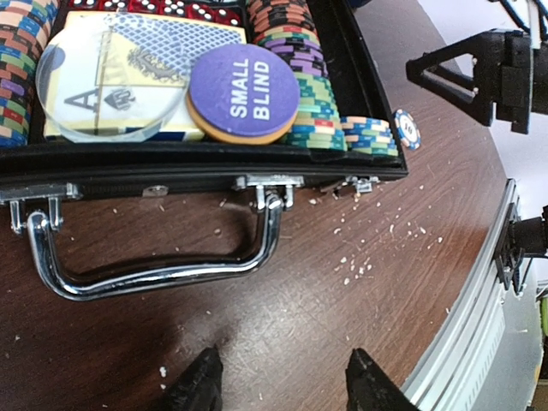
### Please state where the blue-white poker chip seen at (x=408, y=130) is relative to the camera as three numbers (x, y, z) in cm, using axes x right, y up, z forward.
[11.9, 7.8, 24.7]

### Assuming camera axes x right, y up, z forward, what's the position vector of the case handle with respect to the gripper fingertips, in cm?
[-6.1, 2.8, 0.6]

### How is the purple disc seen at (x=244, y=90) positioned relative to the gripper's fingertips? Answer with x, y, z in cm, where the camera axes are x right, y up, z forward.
[-1.6, 10.3, 1.5]

